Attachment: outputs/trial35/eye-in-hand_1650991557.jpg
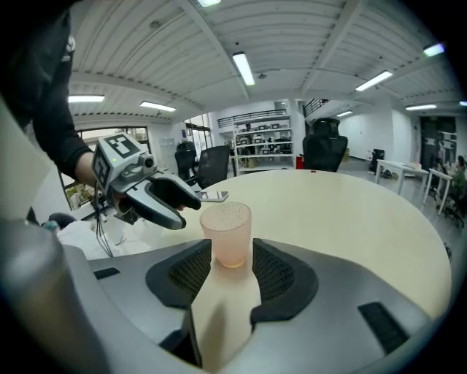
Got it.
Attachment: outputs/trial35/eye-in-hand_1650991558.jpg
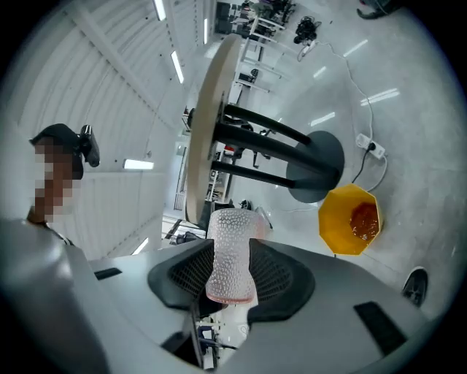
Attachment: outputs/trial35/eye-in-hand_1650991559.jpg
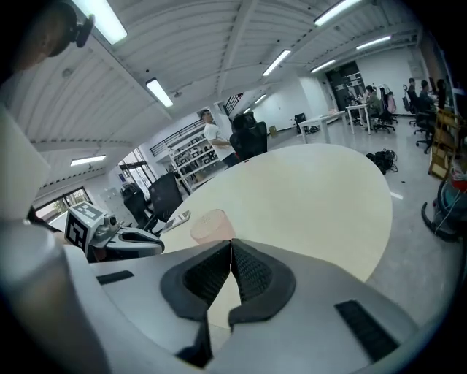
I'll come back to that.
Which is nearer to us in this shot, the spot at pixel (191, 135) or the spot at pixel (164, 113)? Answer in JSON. {"value": "spot at pixel (164, 113)"}
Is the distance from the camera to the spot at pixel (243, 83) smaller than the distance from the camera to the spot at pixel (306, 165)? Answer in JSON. {"value": false}
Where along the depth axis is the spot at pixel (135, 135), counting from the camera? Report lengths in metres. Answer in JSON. {"value_m": 3.14}
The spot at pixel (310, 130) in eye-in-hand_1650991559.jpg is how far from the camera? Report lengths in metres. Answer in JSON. {"value_m": 3.72}
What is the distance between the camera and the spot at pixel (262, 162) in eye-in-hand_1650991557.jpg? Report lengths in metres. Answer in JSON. {"value_m": 4.55}
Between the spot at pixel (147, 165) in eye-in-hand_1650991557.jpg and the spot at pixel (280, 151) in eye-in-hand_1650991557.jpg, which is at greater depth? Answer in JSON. {"value": "spot at pixel (280, 151) in eye-in-hand_1650991557.jpg"}
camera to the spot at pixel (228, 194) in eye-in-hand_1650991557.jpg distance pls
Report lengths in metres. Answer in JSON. {"value_m": 0.54}
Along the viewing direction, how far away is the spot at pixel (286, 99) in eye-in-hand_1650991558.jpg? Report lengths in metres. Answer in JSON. {"value_m": 1.21}
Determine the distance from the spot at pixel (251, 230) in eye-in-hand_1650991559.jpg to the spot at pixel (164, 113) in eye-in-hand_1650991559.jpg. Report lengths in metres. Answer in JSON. {"value_m": 4.05}
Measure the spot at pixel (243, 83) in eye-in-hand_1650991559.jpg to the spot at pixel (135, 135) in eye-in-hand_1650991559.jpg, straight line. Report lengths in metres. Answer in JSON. {"value_m": 4.56}
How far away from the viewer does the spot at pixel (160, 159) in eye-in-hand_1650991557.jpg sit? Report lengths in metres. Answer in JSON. {"value_m": 4.24}
